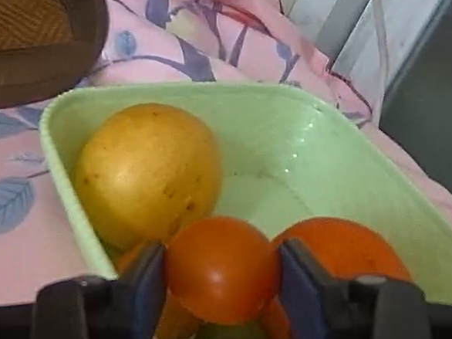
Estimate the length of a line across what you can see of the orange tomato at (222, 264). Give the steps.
Physical size ≈ 2.8 cm
Opposite edges: (222, 216), (222, 323)
Size in pixels = 323 - 216 = 107 px
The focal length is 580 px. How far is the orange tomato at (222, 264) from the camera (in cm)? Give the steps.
Depth = focal length * physical size / size in pixels = 580 * 2.8 / 107 = 15.2 cm
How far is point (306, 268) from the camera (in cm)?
12.9
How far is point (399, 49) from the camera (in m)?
0.508
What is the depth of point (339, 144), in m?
0.315
